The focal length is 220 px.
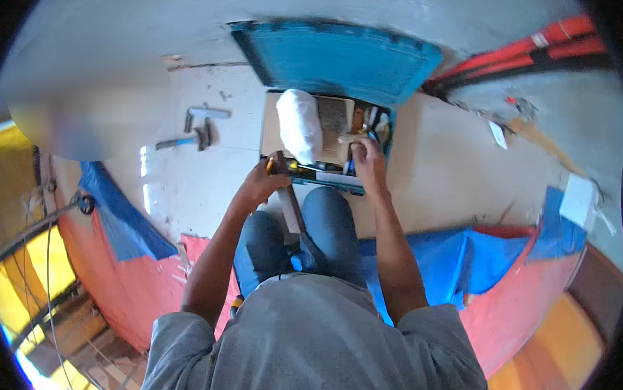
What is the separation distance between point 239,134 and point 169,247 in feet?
2.349

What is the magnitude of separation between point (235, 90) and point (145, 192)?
26.56 inches

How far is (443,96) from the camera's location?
0.625m

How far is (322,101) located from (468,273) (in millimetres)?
989

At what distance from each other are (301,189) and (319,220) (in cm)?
11.9

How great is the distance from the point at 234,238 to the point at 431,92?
778mm

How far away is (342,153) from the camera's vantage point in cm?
65.1

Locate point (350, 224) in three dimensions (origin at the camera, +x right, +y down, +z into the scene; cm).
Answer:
(12.0, 9.1, 66.0)

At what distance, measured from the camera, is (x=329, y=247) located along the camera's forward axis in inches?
23.50

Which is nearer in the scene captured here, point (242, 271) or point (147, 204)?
point (242, 271)

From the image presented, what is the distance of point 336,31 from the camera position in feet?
1.048

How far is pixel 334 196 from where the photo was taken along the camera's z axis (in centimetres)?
70.0

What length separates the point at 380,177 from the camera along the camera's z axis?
0.486m

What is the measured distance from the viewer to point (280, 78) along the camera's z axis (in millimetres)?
549

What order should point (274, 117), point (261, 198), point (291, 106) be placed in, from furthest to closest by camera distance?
point (274, 117) > point (291, 106) > point (261, 198)

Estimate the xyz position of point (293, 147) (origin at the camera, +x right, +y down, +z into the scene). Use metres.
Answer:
(-0.051, -0.136, 0.619)

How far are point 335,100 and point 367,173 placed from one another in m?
0.267

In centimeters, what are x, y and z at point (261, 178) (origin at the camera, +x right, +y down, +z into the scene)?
(-10.4, -3.5, 44.0)

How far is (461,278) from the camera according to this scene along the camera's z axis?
0.774 meters

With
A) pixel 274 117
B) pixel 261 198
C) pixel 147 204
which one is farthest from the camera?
pixel 147 204

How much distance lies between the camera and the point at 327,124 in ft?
2.027

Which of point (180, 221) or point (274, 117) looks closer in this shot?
point (274, 117)
